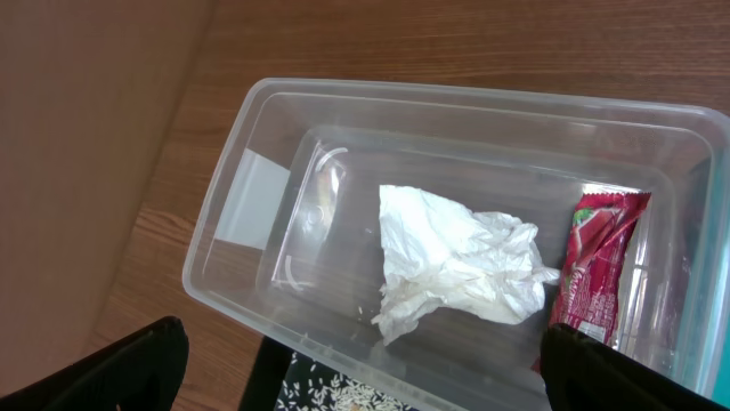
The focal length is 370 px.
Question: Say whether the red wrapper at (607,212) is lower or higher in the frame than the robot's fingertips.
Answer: In the frame, the red wrapper at (607,212) appears higher than the robot's fingertips.

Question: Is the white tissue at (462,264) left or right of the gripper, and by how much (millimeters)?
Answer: 71 mm right to line up with the white tissue at (462,264).

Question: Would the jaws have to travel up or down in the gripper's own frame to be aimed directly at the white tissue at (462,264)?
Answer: In the tool frame, the vertical direction toward the white tissue at (462,264) is down.

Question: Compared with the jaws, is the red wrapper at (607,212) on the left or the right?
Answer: My answer: right.

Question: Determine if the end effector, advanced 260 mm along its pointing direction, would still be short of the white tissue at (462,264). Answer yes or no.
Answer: no

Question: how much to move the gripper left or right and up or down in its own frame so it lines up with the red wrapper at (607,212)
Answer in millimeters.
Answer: To center the red wrapper at (607,212) on the tool axis, the gripper moves 167 mm right and 43 mm down.

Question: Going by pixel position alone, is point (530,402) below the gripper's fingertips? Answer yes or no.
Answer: Yes.

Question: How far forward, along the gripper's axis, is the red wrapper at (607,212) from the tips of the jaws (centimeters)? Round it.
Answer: 16 cm forward.

